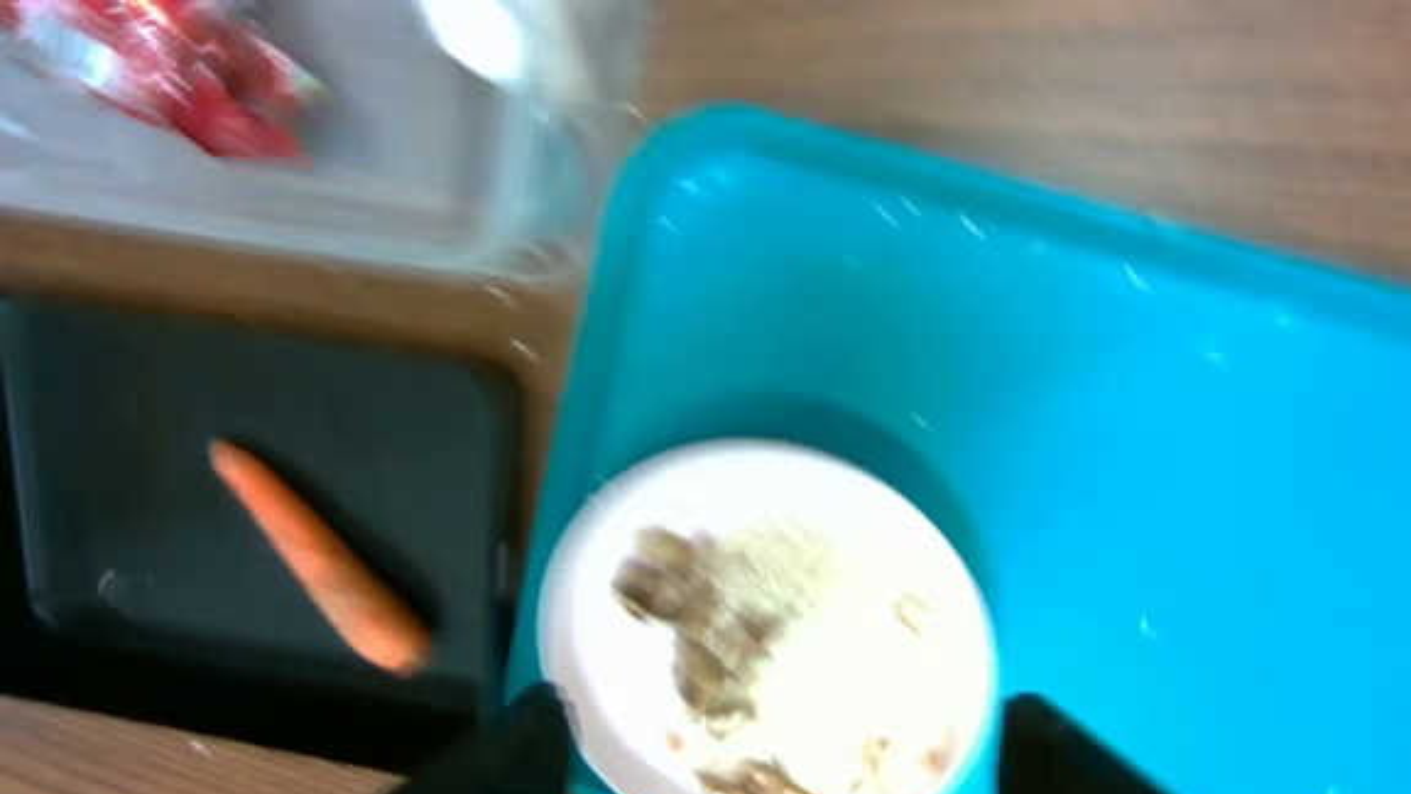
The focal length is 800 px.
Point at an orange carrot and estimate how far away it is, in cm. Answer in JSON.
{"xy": [378, 626], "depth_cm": 33.9}
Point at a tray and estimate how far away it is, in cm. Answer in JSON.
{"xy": [165, 628], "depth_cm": 38.4}
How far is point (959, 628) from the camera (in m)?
0.321
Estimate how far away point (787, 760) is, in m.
0.345
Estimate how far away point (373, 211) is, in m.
0.324
